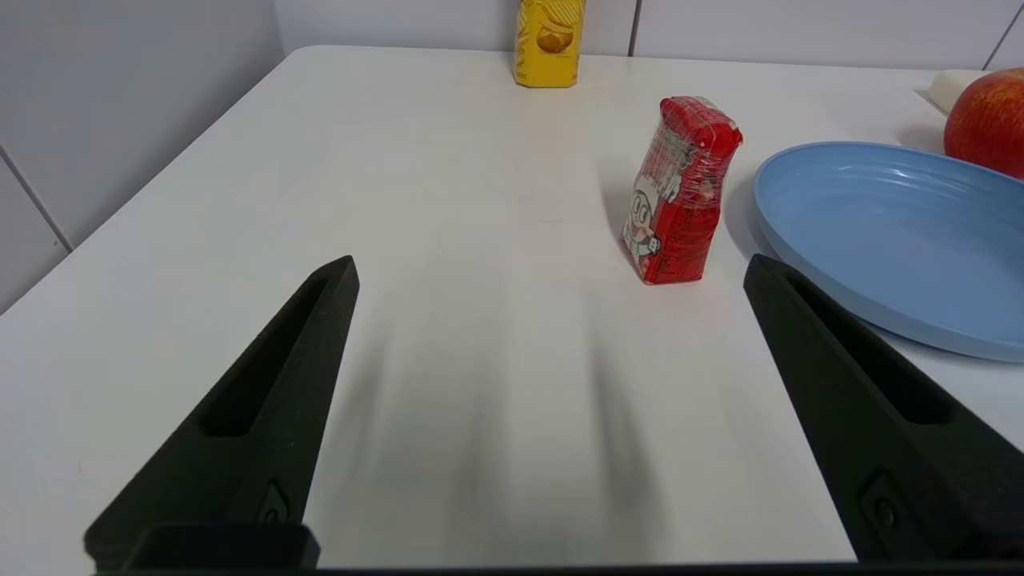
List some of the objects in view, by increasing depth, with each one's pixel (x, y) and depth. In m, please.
- red snack package: [673, 216], 0.252 m
- blue plate: [926, 248], 0.316 m
- red apple: [985, 126], 0.363 m
- yellow snack package: [549, 38], 0.474 m
- white block: [947, 86], 0.503 m

